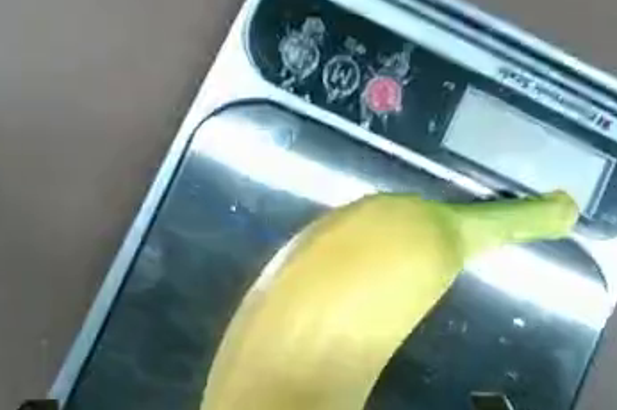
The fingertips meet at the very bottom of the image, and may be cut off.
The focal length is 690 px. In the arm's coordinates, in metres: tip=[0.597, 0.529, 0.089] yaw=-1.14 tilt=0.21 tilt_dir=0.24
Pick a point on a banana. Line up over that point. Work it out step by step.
Banana: pixel (312, 336)
Going straight down, the gripper lands at: (272, 389)
Offset right in the picture: about 0.009 m
Offset up in the picture: about 0.013 m
Picture right, in the arm's axes = (cos(yaw), sin(yaw)) = (cos(-1.14), sin(-1.14)) = (0.418, -0.909)
Picture up, in the arm's axes = (-sin(yaw), cos(yaw)) = (0.909, 0.418)
Move = offset right * picture right + offset up * picture up = 0.009 * (0.418, -0.909) + 0.013 * (0.909, 0.418) = (0.016, -0.003) m
Target = tip + move = (0.597, 0.529) + (0.016, -0.003) = (0.613, 0.526) m
Length of the move = sqrt(0.016^2 + (-0.003)^2) = 0.016 m
Already lined up (within 0.02 m)? 0.016 < 0.02, so yes
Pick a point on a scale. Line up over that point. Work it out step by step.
Scale: pixel (355, 81)
Going straight down, the gripper lands at: (272, 389)
Offset right in the picture: about 0.025 m
Offset up in the picture: about 0.084 m
Picture right, in the arm's axes = (cos(yaw), sin(yaw)) = (cos(-1.14), sin(-1.14)) = (0.418, -0.909)
Picture up, in the arm's axes = (-sin(yaw), cos(yaw)) = (0.909, 0.418)
Move = offset right * picture right + offset up * picture up = 0.025 * (0.418, -0.909) + 0.084 * (0.909, 0.418) = (0.087, 0.012) m
Target = tip + move = (0.597, 0.529) + (0.087, 0.012) = (0.684, 0.541) m
Length of the move = sqrt(0.087^2 + 0.012^2) = 0.088 m
Already lined up (within 0.02 m)? 0.088 >= 0.02, so no
